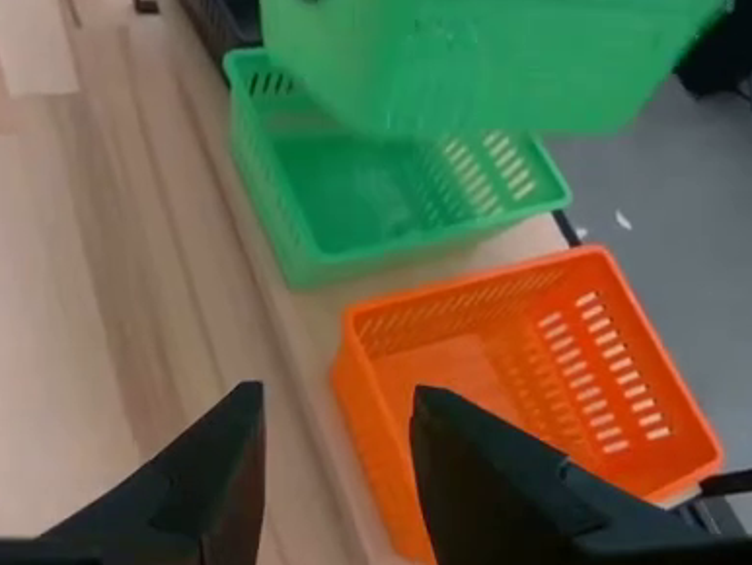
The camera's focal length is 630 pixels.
**Question:** Distance from the jaw tips to the orange basket located at (523, 390) along the approach axis?
**Answer:** roughly 197mm

**Question:** Is the gripper to the left of the orange basket located at (523, 390) in the image? True or false?
**Answer:** true

